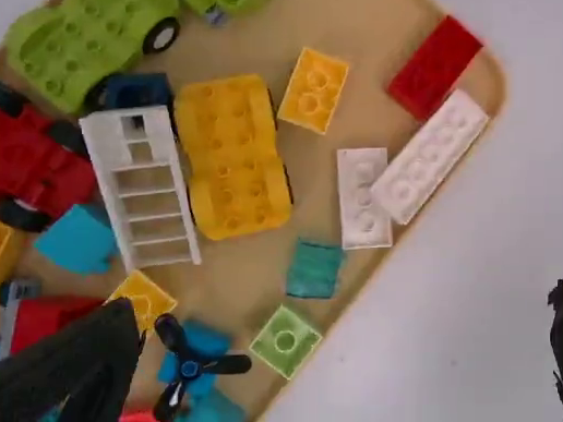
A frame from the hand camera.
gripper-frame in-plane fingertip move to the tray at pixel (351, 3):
right 0.5 centimeters; up 4.3 centimeters
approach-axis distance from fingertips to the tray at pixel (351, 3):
24.6 centimeters
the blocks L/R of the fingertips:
right
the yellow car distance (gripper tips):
18.0 centimeters
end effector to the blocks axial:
18.3 centimeters
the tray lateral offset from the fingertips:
right 0.5 centimeters
